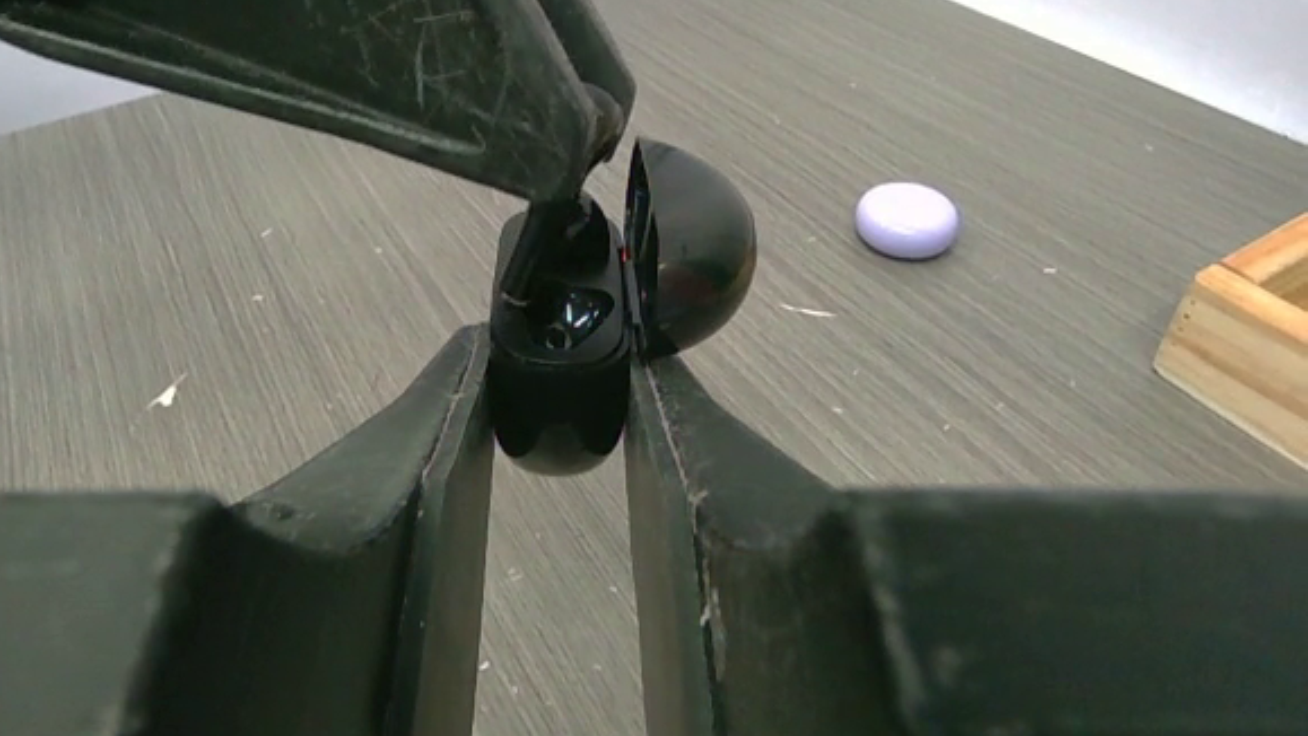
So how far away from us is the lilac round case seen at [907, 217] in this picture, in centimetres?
Roughly 43.3 cm
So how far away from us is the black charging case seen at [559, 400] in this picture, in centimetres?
Roughly 12.0 cm
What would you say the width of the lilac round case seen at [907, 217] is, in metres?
Roughly 0.050 m
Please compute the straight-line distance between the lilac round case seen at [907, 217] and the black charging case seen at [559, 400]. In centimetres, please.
Roughly 35.5 cm
